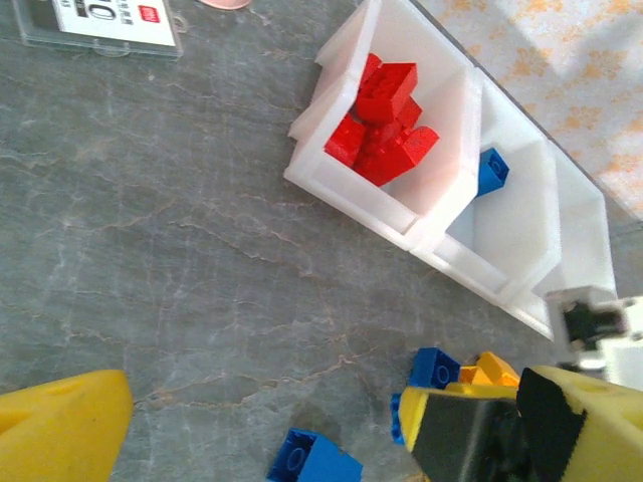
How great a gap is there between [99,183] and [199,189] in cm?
5.8

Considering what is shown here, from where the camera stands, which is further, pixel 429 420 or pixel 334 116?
pixel 334 116

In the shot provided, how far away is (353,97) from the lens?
0.819 ft

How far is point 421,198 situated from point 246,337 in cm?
17.4

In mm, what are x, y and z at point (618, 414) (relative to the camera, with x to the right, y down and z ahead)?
(52, 29, 67)

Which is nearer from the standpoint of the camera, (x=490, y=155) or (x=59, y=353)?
(x=59, y=353)

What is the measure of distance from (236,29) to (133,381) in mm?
266

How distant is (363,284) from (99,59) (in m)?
0.237

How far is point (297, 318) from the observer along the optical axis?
0.895 ft

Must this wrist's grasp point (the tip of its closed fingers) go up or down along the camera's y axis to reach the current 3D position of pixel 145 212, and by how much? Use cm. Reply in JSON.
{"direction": "up", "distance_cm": 5.2}

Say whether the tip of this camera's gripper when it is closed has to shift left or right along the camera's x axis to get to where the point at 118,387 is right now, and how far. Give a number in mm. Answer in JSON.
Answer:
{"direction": "left", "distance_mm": 47}

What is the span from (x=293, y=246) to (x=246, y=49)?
16.3cm

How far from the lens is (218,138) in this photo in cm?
27.6

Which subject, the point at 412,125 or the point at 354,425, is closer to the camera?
the point at 354,425

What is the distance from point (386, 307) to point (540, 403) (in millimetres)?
239

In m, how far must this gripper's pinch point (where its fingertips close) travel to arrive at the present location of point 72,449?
0.052

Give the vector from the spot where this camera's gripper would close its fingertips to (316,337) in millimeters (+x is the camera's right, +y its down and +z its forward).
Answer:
(-1, 33, 184)

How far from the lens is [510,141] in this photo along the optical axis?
411mm

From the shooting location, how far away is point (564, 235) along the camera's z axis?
1.525 feet

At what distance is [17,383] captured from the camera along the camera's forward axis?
0.179m

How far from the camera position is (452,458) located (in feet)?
0.633

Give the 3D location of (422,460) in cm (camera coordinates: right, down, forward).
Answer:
(5.6, 11.6, 20.9)

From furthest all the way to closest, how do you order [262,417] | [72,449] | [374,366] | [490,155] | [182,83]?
[490,155], [374,366], [182,83], [262,417], [72,449]

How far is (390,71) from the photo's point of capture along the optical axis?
13.56 inches

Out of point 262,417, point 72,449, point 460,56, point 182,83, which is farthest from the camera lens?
point 460,56

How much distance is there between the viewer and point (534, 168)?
1.288ft

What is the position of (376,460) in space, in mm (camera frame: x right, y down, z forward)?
(42, 155, 278)
